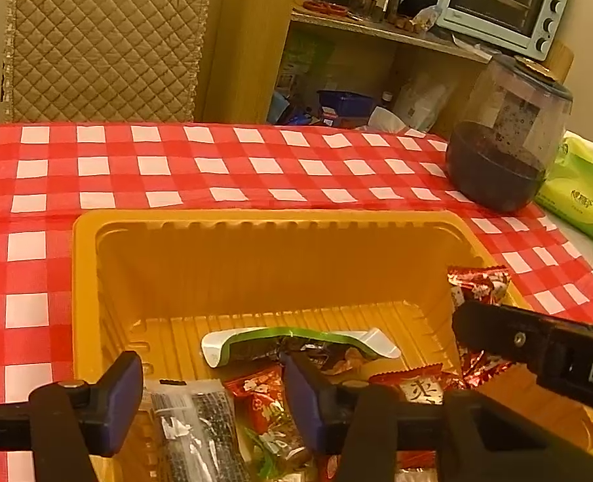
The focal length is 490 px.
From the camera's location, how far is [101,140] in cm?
44.6

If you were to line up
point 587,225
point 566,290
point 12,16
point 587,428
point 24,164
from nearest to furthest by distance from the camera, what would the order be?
point 587,428
point 24,164
point 566,290
point 587,225
point 12,16

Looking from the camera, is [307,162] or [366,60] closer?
[307,162]

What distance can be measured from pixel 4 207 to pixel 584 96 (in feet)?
4.716

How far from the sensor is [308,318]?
1.115ft

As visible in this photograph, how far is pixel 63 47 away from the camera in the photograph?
886 millimetres

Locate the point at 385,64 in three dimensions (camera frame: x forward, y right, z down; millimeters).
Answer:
(1444, 291, -544)

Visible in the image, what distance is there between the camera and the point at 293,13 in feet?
2.911

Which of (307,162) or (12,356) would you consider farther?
(307,162)

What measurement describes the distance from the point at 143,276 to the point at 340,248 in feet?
0.431

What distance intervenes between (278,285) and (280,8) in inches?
29.85

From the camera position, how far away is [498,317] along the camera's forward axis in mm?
185

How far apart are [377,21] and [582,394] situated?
107.5 centimetres

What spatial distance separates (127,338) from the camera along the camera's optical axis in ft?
0.922

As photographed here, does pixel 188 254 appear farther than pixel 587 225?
No

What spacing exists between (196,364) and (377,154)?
0.372 metres

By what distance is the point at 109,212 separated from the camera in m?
0.268

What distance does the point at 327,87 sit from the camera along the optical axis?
140.1 centimetres

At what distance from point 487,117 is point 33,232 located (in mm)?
466

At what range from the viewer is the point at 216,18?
123.6cm

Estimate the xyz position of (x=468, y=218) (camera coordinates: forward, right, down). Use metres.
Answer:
(0.515, 0.191, -0.024)

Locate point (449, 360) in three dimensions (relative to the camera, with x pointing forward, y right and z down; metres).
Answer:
(0.343, 0.115, 0.087)

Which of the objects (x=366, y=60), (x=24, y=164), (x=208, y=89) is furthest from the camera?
(x=366, y=60)
